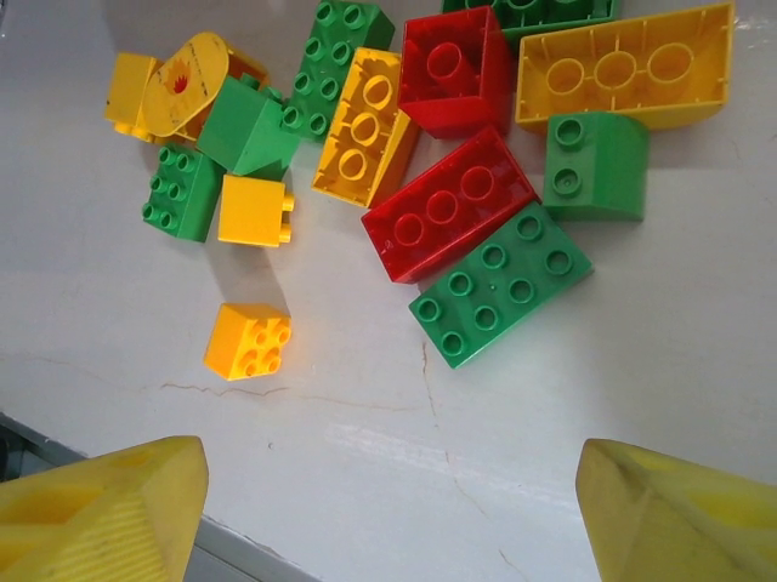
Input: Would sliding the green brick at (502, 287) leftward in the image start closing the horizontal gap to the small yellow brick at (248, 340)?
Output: yes
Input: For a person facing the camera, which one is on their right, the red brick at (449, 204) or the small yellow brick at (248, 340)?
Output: the small yellow brick
